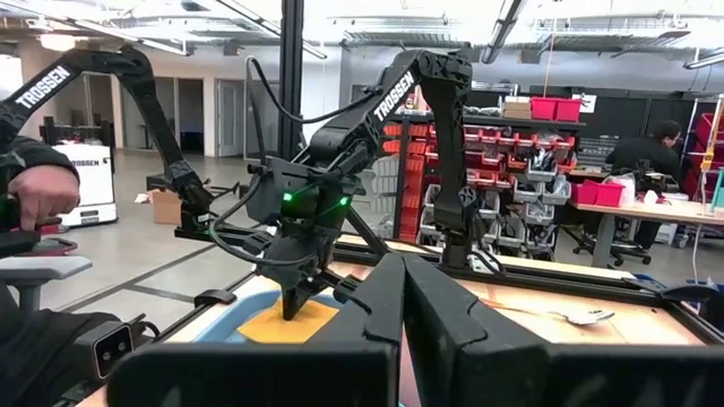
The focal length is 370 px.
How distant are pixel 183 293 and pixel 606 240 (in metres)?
2.606

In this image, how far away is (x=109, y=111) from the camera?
445.5 centimetres

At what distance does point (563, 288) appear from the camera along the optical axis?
2.207 feet

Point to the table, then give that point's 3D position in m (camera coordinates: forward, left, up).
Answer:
(647, 210), at (1.945, -1.525, -0.029)

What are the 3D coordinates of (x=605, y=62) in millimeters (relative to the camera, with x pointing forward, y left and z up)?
(4178, -2793, 1646)

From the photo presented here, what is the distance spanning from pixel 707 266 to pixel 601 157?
123.0 centimetres

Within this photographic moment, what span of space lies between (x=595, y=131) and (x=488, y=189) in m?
2.255

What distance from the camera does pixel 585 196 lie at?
6.741ft

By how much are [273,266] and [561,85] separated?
15.873 feet

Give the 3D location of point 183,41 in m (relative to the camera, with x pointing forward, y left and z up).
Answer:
(4.641, 2.295, 2.099)

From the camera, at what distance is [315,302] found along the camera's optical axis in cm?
56.1

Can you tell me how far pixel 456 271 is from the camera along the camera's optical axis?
71.7 cm

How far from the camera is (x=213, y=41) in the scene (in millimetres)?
4685

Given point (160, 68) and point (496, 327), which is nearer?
point (496, 327)

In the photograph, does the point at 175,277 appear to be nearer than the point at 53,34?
Yes

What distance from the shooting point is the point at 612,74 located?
416.1 centimetres

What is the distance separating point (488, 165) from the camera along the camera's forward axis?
220.4 centimetres

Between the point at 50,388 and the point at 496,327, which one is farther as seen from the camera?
the point at 50,388
